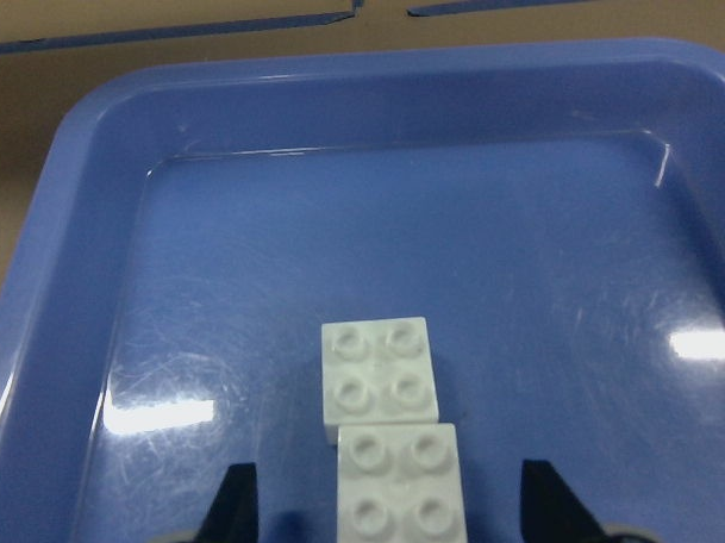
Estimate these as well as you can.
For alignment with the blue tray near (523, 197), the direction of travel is right.
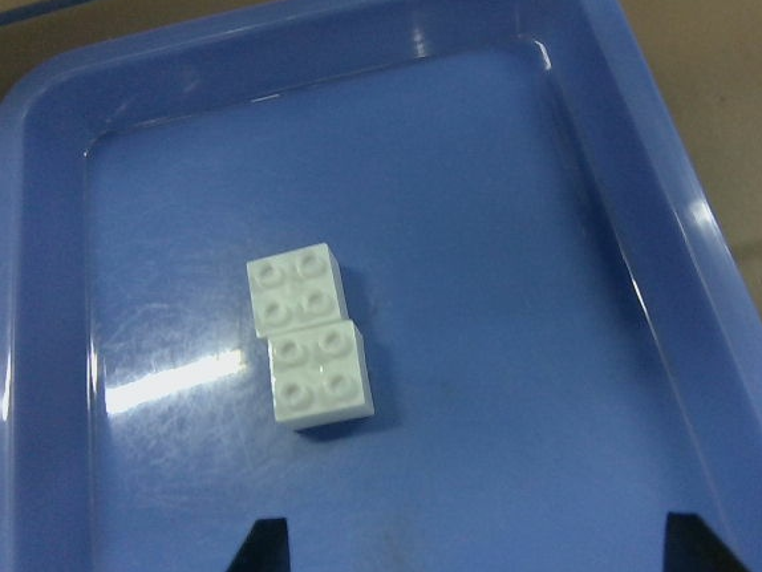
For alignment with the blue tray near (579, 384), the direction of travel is right.
